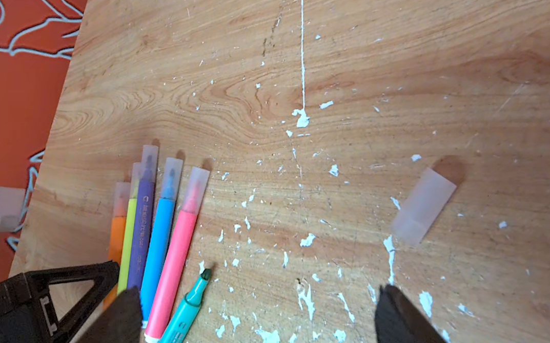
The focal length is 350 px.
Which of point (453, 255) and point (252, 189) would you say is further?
point (252, 189)

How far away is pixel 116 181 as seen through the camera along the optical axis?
40.8 centimetres

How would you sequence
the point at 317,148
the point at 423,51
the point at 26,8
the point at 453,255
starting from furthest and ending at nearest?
1. the point at 26,8
2. the point at 317,148
3. the point at 423,51
4. the point at 453,255

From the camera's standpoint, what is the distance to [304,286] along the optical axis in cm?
22.7

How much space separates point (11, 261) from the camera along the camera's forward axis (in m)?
0.622

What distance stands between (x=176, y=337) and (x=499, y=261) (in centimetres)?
22.0

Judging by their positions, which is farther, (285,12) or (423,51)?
(285,12)

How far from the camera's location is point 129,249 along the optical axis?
341 mm

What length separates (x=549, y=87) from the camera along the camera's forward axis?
159 mm

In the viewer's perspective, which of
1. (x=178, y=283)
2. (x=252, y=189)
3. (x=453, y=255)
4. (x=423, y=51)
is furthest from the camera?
(x=178, y=283)

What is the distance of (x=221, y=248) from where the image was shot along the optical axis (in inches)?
10.97

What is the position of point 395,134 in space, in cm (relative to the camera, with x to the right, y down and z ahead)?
(6.9, -2.1, 20.2)

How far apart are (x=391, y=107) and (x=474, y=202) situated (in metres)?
0.064

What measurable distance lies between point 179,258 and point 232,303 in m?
0.063

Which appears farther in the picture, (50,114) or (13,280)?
(50,114)

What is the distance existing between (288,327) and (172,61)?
11.09 inches

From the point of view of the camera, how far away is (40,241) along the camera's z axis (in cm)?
52.2

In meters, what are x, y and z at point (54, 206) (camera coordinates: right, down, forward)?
(-0.329, 0.046, 0.514)

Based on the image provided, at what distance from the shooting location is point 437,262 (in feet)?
0.594

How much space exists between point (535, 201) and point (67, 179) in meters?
0.541

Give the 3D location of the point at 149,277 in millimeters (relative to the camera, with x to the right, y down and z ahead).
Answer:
(-108, 82, 310)

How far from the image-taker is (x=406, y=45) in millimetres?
204

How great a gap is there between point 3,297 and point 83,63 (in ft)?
1.391
